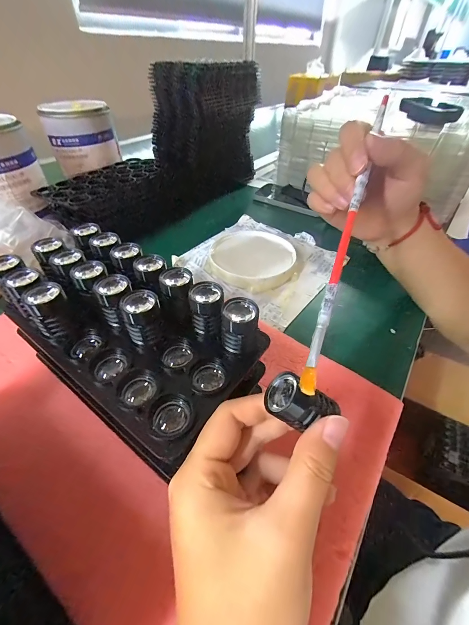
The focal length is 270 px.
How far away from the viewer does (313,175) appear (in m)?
0.22

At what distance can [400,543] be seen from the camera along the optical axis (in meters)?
0.36

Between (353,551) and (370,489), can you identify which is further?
(370,489)

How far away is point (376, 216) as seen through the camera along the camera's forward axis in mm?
242

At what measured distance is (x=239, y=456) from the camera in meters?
0.15

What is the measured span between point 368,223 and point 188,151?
15.69 inches

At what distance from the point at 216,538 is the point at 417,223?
28.5 centimetres

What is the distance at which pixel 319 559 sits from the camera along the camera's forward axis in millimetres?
162

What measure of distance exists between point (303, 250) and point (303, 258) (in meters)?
0.03

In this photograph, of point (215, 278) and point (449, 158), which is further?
point (449, 158)

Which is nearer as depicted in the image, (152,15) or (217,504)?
(217,504)

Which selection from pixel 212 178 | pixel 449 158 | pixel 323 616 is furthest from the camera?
pixel 212 178

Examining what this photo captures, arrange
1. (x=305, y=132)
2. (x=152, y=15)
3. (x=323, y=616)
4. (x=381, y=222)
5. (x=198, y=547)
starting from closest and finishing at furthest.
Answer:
(x=198, y=547), (x=323, y=616), (x=381, y=222), (x=305, y=132), (x=152, y=15)

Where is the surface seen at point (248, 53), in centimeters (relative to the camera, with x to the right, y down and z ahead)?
(6.6, -121.8, 128.7)

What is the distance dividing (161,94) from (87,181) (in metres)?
0.19

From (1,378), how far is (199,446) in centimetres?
21.7

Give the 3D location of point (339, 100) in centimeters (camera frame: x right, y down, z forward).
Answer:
(24.8, -50.2, 64.9)

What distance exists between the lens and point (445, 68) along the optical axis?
1346mm

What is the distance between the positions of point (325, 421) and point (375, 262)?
0.24m

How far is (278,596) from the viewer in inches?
4.01

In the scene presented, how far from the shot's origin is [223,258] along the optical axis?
14.83 inches

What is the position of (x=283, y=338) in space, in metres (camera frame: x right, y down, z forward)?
(0.050, 0.027, 0.280)

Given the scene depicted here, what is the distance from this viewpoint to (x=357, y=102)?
0.65 m
